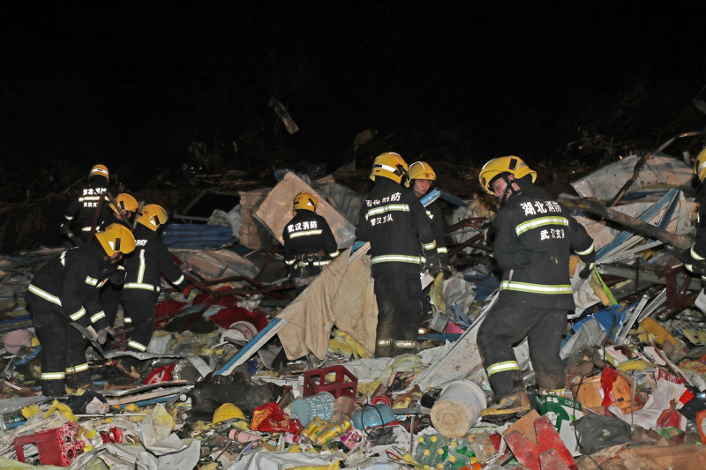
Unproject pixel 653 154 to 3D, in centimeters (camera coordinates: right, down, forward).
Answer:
(346, -92, 699)

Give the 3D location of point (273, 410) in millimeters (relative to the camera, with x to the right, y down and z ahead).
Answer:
(-610, 1341, 4641)

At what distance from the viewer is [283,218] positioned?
820 centimetres

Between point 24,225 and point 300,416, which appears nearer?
point 300,416

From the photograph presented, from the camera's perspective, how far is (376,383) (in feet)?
17.3

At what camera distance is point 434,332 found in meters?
6.08

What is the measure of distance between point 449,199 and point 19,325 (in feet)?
18.3

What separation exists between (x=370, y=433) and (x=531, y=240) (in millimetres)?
1795

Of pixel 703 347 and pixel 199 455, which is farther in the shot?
pixel 703 347

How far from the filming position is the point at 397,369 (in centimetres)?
534

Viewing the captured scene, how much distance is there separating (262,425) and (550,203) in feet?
8.77

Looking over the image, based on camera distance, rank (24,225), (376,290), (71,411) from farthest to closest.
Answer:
(24,225) → (376,290) → (71,411)

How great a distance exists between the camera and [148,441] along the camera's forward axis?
4.22m

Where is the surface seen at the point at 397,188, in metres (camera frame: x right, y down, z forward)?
(0.42, -0.44, 5.77)

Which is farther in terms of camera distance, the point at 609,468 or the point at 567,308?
the point at 567,308

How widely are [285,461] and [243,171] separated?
11050mm

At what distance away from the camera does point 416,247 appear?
5734mm

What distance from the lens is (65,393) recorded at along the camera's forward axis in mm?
5652

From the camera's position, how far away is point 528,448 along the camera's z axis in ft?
12.3

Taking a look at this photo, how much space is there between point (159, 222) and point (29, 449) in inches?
113

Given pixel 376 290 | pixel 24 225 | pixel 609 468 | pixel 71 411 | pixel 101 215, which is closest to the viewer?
pixel 609 468

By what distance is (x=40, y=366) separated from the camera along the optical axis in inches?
255

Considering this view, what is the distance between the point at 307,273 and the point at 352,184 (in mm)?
5556
